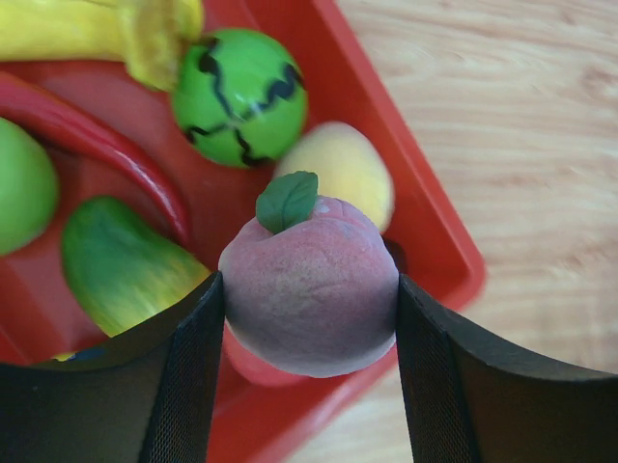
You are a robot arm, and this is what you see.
(1) Suppose a haze effect is added that grows stronger toward the bottom of the picture; which of the peach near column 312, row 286 or the green ball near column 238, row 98 looks hazier?
Solution: The peach.
(2) If the photo is revealed on screen with an upward wipe, which of the green ball or the peach shows up first?
Solution: The peach.
